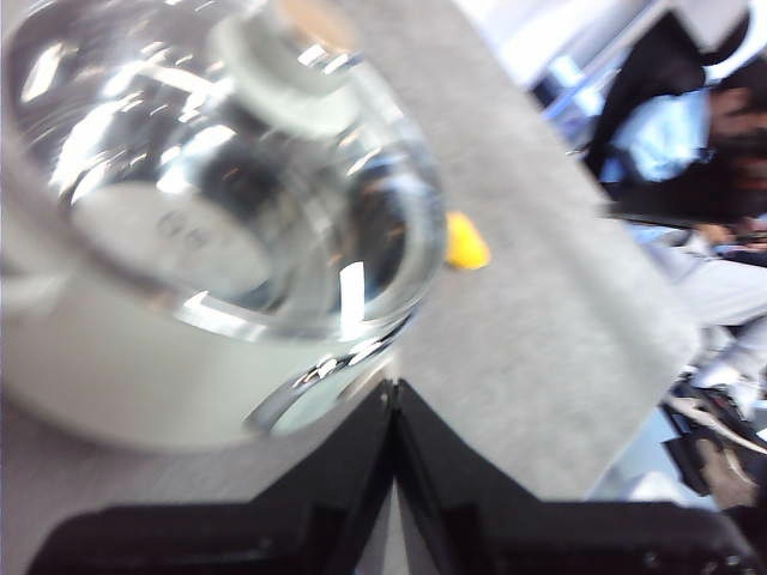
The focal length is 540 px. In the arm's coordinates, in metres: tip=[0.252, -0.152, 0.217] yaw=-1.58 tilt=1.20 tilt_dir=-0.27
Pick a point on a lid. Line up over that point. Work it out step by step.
Lid: pixel (233, 167)
Spot straight below the gripper: below the picture
Gap right in the picture ≈ -0.036 m
Gap up in the picture ≈ 0.246 m
Picture right, in the arm's axes = (cos(yaw), sin(yaw)) = (cos(-1.58), sin(-1.58)) = (-0.009, -1.000)
Picture up, in the arm's axes = (-sin(yaw), cos(yaw)) = (1.000, -0.009)
Move = gap right × picture right + gap up × picture up = -0.036 × (-0.009, -1.000) + 0.246 × (1.000, -0.009) = (0.246, 0.034) m
Target = tip + move = (0.252, -0.152) + (0.246, 0.034) = (0.498, -0.118) m
Distance to move = √(0.246² + 0.034²) = 0.248 m
Lined up to begin with (within 0.02 m)? 0.248 ≥ 0.02, so no
